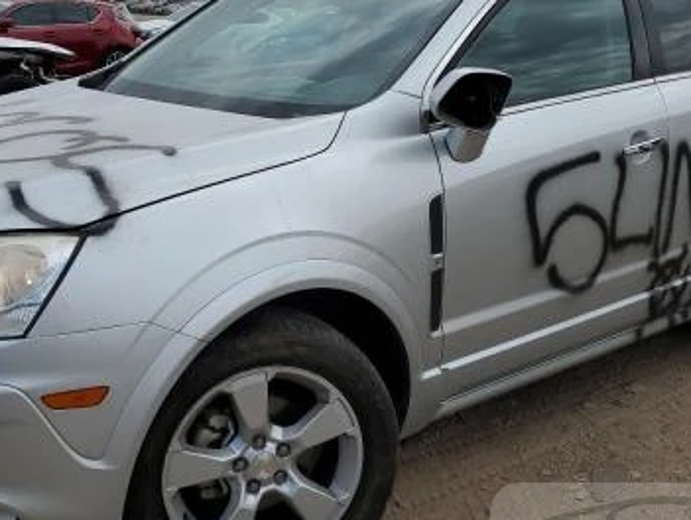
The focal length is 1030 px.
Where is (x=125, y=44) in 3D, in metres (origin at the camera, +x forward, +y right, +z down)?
(17.31, -3.78, -3.70)

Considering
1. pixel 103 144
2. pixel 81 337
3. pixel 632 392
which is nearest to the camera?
pixel 81 337

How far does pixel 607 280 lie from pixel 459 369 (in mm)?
695

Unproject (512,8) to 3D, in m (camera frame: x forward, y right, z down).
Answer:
(3.22, 0.53, -0.79)

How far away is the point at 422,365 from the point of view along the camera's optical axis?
295 centimetres

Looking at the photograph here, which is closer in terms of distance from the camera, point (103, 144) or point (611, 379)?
point (103, 144)

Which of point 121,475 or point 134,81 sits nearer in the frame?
point 121,475

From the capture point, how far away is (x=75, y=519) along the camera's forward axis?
7.80 ft

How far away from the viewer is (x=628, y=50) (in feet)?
11.7

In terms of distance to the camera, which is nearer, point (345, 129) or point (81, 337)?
point (81, 337)

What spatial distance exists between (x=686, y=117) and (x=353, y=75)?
4.31ft

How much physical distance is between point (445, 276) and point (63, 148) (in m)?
1.11

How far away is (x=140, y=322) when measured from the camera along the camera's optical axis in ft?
7.60

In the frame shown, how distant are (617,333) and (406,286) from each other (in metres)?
1.10

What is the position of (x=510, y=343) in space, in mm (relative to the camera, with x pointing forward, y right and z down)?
(3195, 505, 254)

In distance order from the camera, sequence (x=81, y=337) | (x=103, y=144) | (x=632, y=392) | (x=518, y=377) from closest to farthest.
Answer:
(x=81, y=337) < (x=103, y=144) < (x=518, y=377) < (x=632, y=392)

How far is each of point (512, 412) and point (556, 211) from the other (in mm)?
965

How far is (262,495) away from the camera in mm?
2643

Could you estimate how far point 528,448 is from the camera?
3.58 metres

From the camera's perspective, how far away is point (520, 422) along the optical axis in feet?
12.4

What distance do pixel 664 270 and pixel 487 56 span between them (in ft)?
3.58

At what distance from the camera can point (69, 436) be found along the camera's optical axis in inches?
90.7

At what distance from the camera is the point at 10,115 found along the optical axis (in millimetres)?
3198
